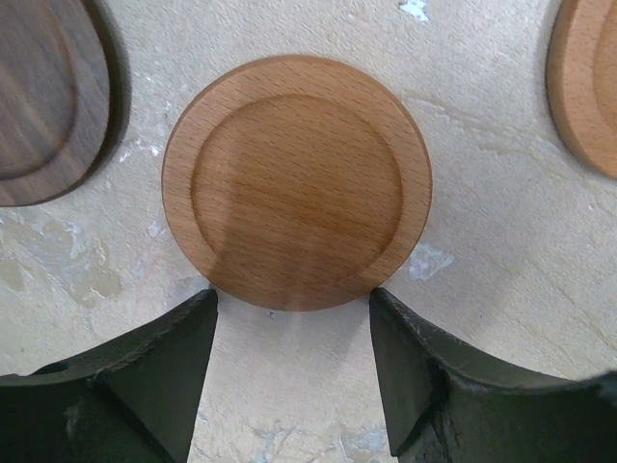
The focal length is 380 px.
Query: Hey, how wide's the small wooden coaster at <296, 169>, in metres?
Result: 0.086
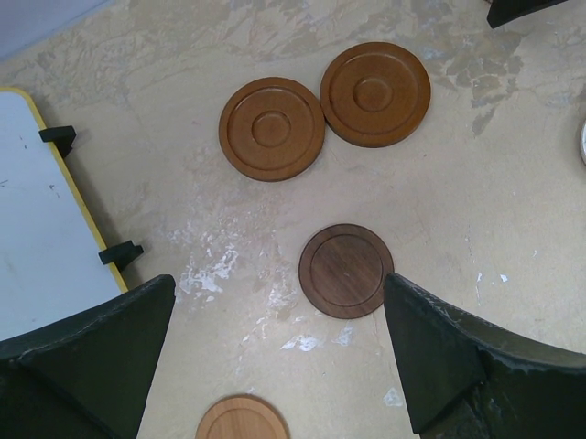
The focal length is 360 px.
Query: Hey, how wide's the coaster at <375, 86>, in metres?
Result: 0.107
